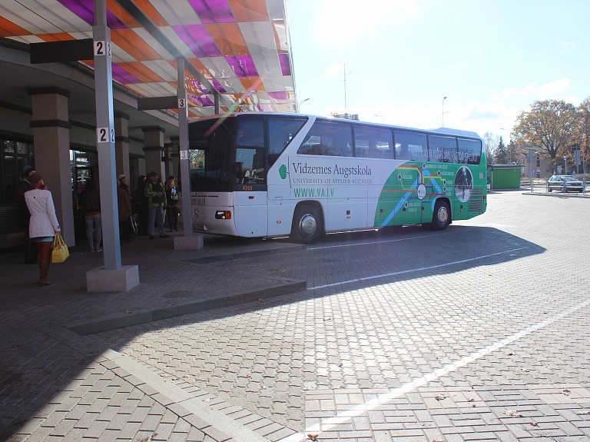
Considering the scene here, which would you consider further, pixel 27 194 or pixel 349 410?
pixel 27 194

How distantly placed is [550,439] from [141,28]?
411 inches

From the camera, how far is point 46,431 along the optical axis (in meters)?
3.31

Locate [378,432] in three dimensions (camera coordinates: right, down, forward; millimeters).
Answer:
(588, 1490, 3447)

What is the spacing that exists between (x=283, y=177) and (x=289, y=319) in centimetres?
751

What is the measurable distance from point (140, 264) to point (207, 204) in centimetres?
332

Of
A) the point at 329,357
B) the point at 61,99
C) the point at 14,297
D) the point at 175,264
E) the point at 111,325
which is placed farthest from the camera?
the point at 61,99

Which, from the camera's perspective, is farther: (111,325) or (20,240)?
(20,240)

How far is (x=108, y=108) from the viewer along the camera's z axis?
7.55 metres

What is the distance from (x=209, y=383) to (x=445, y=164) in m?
16.1

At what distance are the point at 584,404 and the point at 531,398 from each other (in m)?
0.38

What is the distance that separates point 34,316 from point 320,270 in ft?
17.9

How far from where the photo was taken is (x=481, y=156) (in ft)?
66.7

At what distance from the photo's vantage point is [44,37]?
10922 mm

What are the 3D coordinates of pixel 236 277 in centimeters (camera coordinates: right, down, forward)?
(-104, 102, 877)

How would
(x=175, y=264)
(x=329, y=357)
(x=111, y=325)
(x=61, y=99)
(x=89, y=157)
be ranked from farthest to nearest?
(x=89, y=157) > (x=61, y=99) > (x=175, y=264) > (x=111, y=325) > (x=329, y=357)

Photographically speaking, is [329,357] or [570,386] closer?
[570,386]

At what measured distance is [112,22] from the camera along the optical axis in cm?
1006

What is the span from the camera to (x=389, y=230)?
19438 mm

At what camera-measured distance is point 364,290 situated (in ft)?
26.8

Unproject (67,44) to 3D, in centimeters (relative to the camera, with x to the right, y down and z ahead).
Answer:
(-381, -295, 818)

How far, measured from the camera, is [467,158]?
19594 millimetres

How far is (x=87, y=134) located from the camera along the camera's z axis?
2091 cm
